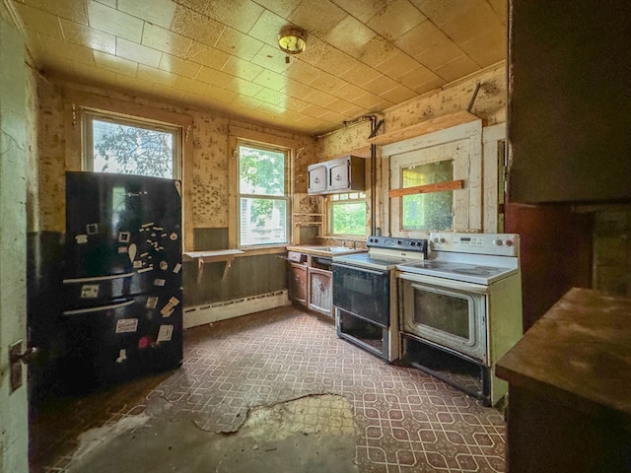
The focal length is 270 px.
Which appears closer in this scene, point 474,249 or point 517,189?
point 517,189

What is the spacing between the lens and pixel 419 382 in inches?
88.5

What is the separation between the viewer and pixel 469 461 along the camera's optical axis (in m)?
1.50

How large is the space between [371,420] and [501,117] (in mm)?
2823

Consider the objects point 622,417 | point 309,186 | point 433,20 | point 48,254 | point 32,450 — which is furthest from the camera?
point 309,186

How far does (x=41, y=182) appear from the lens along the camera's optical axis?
256 centimetres

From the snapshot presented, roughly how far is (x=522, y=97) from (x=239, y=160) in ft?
12.4

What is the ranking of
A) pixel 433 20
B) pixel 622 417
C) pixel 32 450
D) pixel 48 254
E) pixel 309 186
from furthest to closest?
1. pixel 309 186
2. pixel 48 254
3. pixel 433 20
4. pixel 32 450
5. pixel 622 417

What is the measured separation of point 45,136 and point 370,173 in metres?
3.53

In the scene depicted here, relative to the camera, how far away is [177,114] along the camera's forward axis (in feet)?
10.9

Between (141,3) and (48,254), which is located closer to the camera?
(141,3)

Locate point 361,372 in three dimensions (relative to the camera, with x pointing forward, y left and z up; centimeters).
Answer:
(241, -40, -121)

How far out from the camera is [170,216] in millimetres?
2439

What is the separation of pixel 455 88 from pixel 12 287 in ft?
11.8

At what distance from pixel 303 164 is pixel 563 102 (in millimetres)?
4182

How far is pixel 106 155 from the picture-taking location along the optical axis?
2.96m

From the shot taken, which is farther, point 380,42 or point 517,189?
point 380,42

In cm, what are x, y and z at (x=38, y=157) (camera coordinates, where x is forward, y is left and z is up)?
(254, 258, 74)

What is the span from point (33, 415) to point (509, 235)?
375 cm

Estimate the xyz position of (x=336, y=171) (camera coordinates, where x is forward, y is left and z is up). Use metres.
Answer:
(3.87, -0.30, 0.92)

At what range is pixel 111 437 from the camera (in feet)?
5.53

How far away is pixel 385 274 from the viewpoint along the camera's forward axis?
2.50m

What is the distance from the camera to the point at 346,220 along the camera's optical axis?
4250 mm
